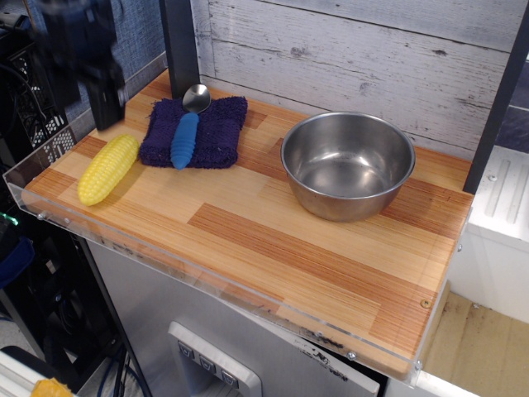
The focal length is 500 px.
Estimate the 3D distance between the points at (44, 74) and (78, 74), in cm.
3.7
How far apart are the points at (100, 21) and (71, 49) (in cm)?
3.3
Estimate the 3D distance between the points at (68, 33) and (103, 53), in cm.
3.3
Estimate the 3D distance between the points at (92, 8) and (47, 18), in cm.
3.4
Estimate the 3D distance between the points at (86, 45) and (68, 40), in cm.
1.7
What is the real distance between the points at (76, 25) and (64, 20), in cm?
1.1
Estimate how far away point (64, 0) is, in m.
0.369
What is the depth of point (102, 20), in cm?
40.3
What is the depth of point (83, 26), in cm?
39.0
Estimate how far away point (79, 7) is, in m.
0.373
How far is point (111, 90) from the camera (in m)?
0.403
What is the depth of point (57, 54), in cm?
40.4
